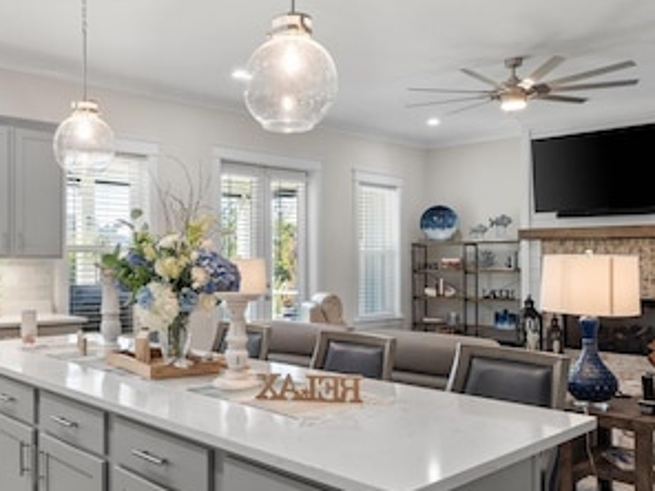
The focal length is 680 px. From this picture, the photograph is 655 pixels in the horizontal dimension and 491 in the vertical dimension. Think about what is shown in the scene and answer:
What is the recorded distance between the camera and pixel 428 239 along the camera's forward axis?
9.65 metres

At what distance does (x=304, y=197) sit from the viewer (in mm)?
8023

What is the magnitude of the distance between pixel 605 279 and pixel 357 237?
525 cm

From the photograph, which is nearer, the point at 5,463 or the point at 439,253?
the point at 5,463

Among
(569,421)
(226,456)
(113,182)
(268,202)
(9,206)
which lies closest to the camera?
(226,456)

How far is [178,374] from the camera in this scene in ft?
8.79

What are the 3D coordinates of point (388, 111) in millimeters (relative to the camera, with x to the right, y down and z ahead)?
(605, -1476, 7821)

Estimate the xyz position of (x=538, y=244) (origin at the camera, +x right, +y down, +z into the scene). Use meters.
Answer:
(2.35, -0.01, 8.66)

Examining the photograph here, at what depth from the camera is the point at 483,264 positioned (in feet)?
30.8

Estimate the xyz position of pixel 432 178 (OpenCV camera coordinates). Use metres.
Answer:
(1.36, -0.94, 9.98)

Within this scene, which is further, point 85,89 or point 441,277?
point 441,277

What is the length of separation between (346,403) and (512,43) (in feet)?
13.3

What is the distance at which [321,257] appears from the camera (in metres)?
8.07

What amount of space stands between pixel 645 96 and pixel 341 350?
5559 mm

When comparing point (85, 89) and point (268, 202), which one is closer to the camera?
point (85, 89)

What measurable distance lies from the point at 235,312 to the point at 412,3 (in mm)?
2922

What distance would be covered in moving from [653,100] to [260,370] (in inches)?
247

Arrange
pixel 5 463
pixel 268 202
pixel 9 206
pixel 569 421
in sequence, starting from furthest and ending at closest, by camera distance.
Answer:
pixel 268 202 → pixel 9 206 → pixel 5 463 → pixel 569 421

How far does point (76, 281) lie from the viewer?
18.3 feet

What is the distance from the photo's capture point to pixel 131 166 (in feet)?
20.0

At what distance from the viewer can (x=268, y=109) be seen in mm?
2492

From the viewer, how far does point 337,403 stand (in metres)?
2.30

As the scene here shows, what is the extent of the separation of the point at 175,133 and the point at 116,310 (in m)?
3.41
